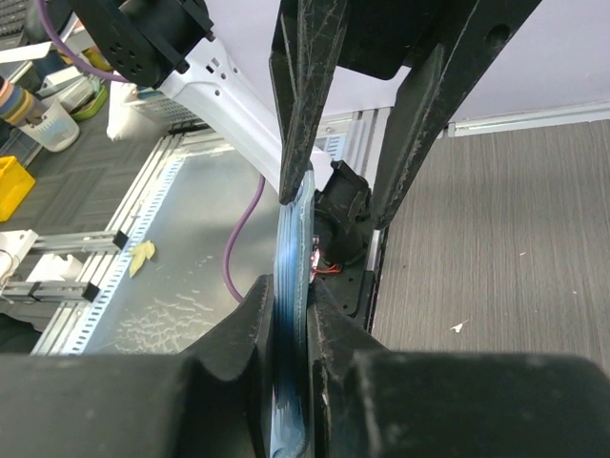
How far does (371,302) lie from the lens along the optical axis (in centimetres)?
53.2

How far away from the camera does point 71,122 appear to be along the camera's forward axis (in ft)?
10.677

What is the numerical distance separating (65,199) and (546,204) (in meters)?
2.943

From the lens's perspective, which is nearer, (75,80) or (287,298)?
(287,298)

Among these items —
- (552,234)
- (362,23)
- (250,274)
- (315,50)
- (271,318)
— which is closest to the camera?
(271,318)

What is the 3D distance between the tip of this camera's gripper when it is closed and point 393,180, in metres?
0.057

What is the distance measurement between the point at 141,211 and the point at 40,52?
1.245ft

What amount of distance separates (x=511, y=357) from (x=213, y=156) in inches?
34.61

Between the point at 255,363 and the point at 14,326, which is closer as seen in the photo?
the point at 255,363

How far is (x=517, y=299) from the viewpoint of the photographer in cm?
46.4

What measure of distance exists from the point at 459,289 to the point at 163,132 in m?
0.832

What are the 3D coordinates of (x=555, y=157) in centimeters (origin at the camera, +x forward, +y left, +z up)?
(55.9, -33.8, 9.6)

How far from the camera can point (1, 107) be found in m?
2.921

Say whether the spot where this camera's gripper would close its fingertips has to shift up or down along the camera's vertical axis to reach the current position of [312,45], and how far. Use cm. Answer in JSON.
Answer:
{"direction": "up", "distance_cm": 8.2}

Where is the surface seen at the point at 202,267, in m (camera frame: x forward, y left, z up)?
(0.680, 0.170, -0.064)

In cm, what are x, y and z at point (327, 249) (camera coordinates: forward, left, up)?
(52.8, -2.8, -2.6)

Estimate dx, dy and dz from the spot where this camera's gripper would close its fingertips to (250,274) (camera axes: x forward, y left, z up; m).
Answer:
(0.484, 0.079, -0.050)

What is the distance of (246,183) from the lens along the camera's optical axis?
77.3 centimetres

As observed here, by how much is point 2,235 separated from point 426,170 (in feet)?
2.829

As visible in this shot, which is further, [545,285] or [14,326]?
[14,326]

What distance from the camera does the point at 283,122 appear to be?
18.4 centimetres

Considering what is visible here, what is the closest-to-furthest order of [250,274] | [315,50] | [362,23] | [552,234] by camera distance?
[315,50], [362,23], [552,234], [250,274]

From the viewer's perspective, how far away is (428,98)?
15.1 cm

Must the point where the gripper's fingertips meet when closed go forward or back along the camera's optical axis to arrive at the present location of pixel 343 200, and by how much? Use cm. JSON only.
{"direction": "forward", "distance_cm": 33.3}

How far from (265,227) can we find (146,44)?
14.72 inches

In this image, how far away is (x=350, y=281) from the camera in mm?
547

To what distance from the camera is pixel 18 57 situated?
0.552m
